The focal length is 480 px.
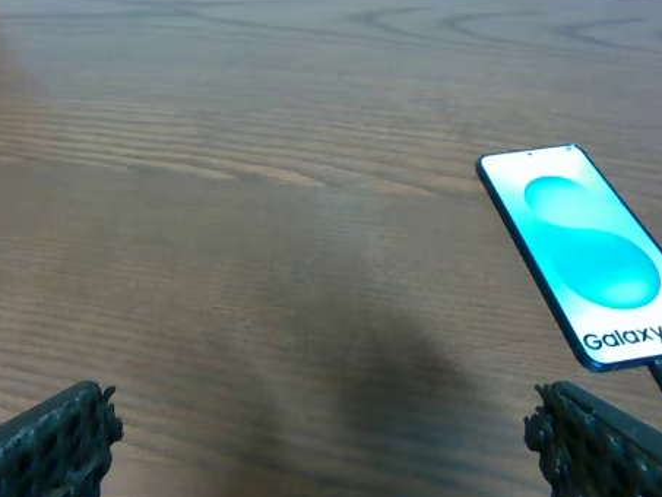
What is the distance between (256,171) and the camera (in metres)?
0.326

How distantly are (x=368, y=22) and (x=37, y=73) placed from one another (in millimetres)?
314

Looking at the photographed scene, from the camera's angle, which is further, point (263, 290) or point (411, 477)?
point (263, 290)

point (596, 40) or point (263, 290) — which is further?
point (596, 40)

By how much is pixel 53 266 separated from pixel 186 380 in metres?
0.115

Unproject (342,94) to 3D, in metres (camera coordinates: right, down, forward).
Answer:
(0.009, -0.126, 0.388)

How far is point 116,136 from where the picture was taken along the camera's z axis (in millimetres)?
351

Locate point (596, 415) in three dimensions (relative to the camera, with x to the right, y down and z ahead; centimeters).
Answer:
(4.5, 2.8, 8.0)

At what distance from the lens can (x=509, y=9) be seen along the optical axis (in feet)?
1.607

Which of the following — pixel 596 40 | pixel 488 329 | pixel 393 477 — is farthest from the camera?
pixel 596 40

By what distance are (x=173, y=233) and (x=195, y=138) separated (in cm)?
9.5

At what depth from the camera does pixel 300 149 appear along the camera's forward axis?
0.341 metres

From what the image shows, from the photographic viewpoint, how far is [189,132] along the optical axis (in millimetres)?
354

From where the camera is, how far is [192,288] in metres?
0.262

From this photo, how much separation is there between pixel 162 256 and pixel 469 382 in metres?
0.182

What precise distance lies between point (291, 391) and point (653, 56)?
44.0 centimetres

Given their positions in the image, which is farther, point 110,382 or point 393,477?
point 110,382

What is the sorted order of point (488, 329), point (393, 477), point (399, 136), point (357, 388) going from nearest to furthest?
point (393, 477)
point (357, 388)
point (488, 329)
point (399, 136)

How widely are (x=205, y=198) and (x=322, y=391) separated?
15.2 centimetres

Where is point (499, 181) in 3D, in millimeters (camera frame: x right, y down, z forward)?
(108, -43, 310)

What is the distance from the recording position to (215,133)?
0.353 metres

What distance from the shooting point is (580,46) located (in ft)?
1.444

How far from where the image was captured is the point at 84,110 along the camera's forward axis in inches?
14.72
